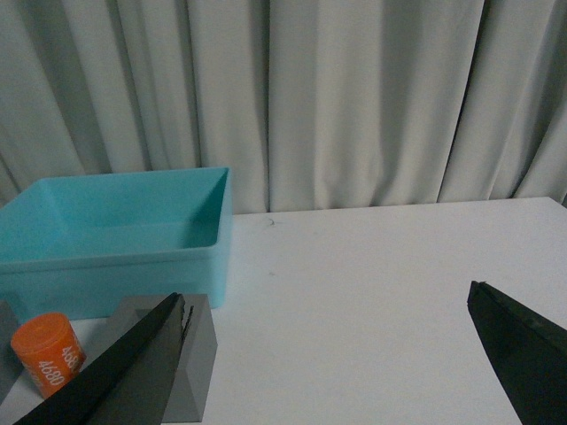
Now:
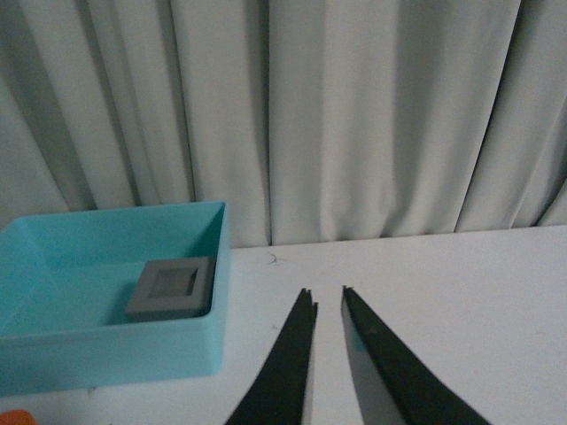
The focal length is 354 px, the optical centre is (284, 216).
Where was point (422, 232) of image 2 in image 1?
[407, 202]
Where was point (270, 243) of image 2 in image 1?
[268, 210]
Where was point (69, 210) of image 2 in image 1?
[86, 173]
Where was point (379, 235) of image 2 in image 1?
[368, 204]
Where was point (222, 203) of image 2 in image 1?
[226, 168]
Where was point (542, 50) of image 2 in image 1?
[507, 32]
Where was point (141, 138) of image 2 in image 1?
[155, 106]
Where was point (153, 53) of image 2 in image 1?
[169, 28]
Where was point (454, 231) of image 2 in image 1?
[437, 201]
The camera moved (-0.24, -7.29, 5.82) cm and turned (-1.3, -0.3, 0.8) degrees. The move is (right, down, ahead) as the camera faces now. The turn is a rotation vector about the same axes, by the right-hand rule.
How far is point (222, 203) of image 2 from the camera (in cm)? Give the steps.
Same point in image 1: (226, 168)
Lens distortion: small
Without the rotation = (226, 168) rotated by (1.3, 0.3, -0.8) degrees = (227, 161)
Disparity in y = 161 − 203 = -42 px
Pixels from centre = 161 − 216 = -55 px
Depth = (focal length × move down − pixels from centre × move ahead) / disparity = (354 × (-7.29) − (-55) × 5.82) / (-42) = (-2580.66 − (-320.1)) / (-42) = -2260.56 / (-42) = 53.8 cm
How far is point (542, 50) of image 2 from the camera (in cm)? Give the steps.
Same point in image 1: (507, 32)
Lens distortion: small
Without the rotation = (507, 32) rotated by (1.3, 0.3, -0.8) degrees = (510, 18)
Disparity in x = 510 − 542 = -32 px
Pixels from centre = 510 − 284 = 226 px
Depth = (focal length × move right − pixels from centre × move ahead) / disparity = (354 × (-0.24) − 226 × 5.82) / (-32) = (-84.96 − 1315.32) / (-32) = -1400.28 / (-32) = 43.8 cm
